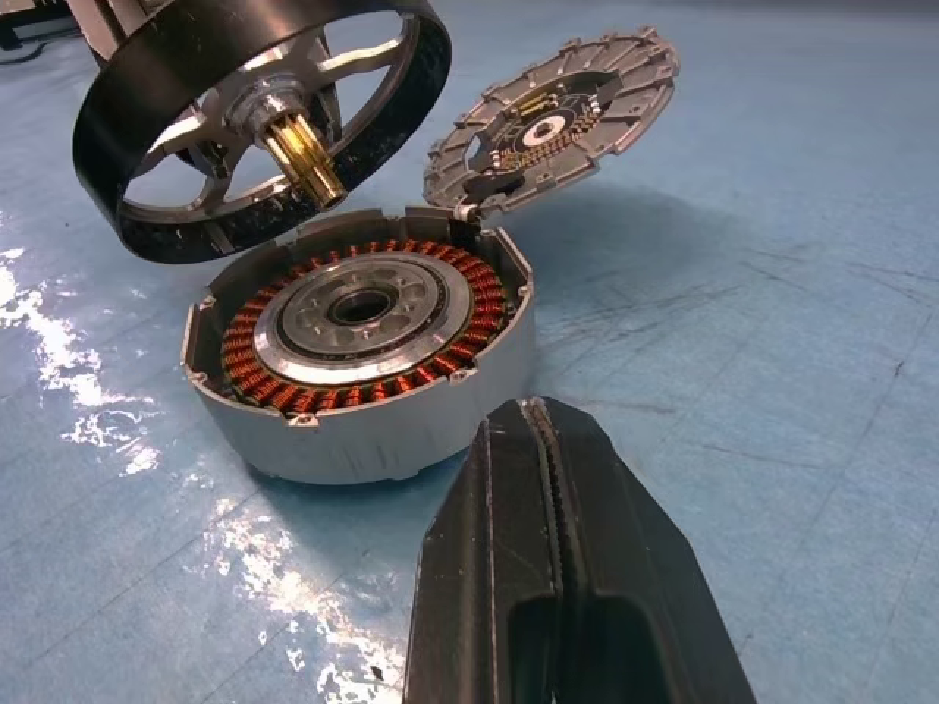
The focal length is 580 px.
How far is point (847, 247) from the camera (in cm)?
20.5
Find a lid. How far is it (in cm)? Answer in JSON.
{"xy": [539, 131], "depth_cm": 20.4}
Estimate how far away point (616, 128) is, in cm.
17.3
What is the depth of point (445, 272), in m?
0.17
